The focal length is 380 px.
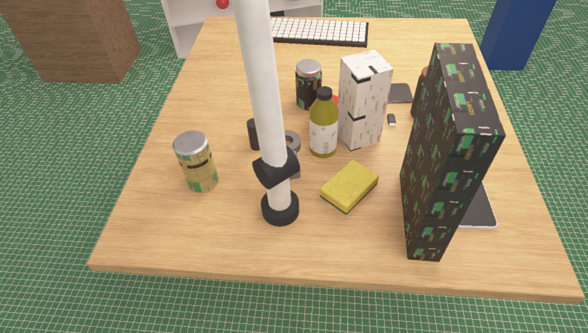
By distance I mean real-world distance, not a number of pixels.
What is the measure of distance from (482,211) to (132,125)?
1639mm

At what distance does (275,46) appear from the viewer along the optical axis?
114.6cm

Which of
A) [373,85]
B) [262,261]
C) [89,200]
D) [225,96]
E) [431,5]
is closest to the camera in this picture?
[262,261]

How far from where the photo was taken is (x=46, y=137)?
5.981ft

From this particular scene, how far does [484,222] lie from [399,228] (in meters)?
0.16

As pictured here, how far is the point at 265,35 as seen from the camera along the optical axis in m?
0.46

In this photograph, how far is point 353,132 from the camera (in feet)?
2.64

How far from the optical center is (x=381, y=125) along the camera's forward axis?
821 mm

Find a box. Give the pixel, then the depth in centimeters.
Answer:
(447, 149), 47.3 centimeters

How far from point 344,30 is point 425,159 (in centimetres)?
70.9

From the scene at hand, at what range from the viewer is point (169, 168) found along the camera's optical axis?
83.5cm

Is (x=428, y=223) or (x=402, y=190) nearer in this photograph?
(x=428, y=223)

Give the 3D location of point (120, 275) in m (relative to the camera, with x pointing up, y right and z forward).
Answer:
(-0.383, -0.609, 1.335)

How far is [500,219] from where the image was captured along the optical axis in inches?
28.27

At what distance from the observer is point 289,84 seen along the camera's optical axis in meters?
1.02

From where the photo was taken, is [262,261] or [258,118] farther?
[262,261]

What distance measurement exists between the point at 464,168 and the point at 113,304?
1.22 metres

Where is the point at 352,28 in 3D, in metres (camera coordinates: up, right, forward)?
(0.422, 0.179, 1.166)

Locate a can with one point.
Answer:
[196, 161]

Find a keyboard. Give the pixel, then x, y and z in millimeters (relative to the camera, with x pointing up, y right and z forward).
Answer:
(320, 32), at (409, 79, 1161)

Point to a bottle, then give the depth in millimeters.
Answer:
(323, 124), 762 millimeters
